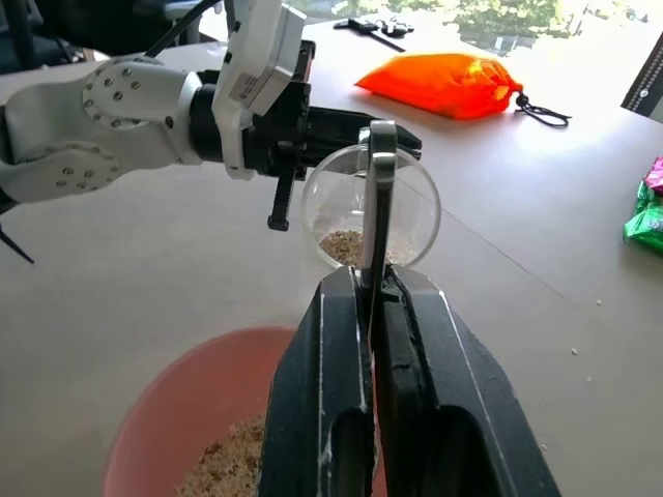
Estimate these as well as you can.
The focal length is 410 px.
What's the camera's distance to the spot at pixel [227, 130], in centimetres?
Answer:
21.6 centimetres
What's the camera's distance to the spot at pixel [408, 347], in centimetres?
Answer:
6.7 centimetres
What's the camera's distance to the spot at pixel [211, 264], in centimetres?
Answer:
32.1 centimetres
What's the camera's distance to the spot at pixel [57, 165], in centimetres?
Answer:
22.9 centimetres
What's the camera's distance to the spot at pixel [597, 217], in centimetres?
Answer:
39.8 centimetres
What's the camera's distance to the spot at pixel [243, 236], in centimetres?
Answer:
34.3 centimetres
